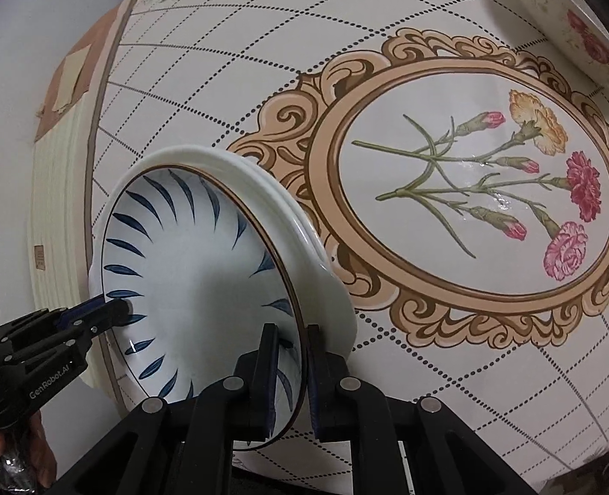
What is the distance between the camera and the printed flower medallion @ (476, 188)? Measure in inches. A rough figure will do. Around 5 inches.
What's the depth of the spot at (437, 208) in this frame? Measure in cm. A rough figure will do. 14 centimetres.
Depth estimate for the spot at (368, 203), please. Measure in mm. 150 millimetres.
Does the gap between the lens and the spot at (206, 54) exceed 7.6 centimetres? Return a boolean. True
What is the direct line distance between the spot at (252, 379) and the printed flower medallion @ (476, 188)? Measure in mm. It comes to 151 millimetres.
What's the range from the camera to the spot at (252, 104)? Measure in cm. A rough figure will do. The camera is 16 centimetres from the spot at (252, 104).
